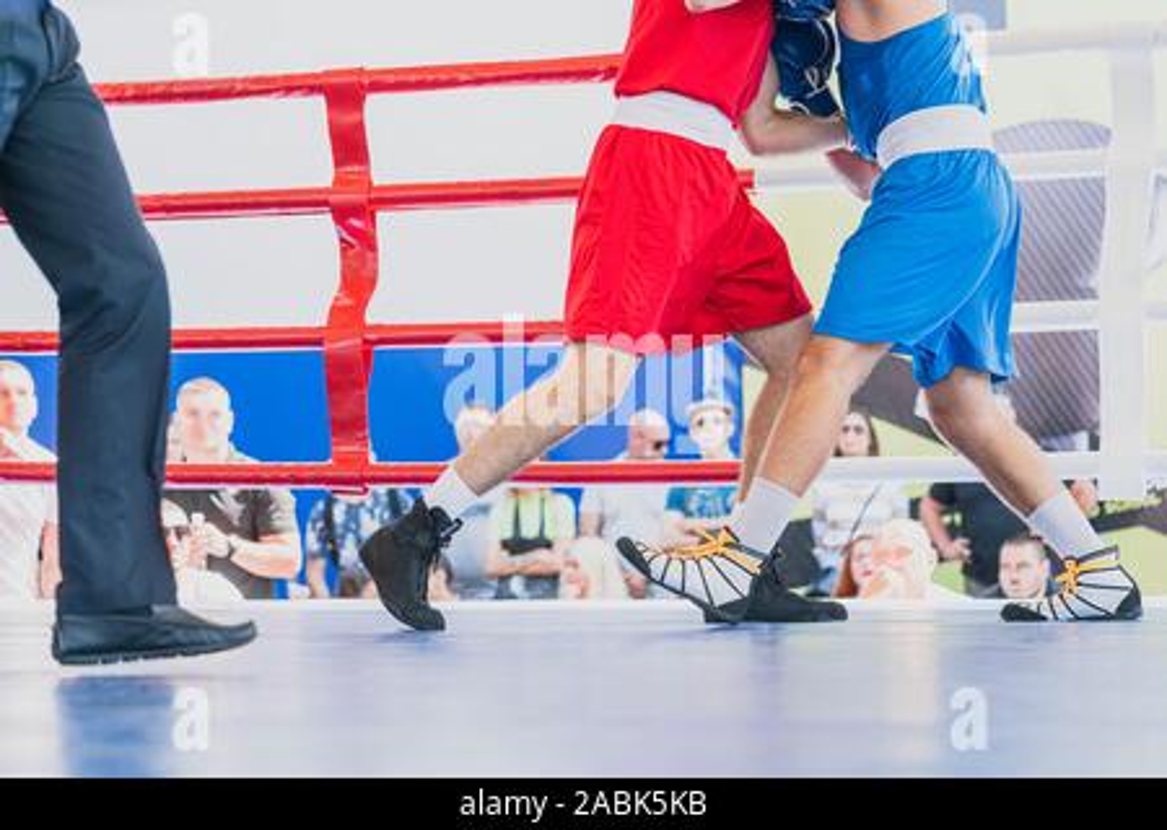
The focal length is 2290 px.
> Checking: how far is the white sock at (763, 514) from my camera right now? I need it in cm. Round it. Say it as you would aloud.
four hundred four centimetres
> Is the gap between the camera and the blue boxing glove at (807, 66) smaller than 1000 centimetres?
yes
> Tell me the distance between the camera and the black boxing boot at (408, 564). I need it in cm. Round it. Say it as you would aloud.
four hundred six centimetres
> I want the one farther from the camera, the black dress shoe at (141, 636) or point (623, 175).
point (623, 175)
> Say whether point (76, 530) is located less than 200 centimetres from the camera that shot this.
no
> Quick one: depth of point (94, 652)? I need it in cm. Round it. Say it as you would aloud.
three hundred forty-four centimetres
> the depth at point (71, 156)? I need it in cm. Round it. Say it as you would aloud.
three hundred forty-seven centimetres
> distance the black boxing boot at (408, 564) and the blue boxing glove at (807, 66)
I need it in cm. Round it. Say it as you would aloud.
one hundred twenty centimetres
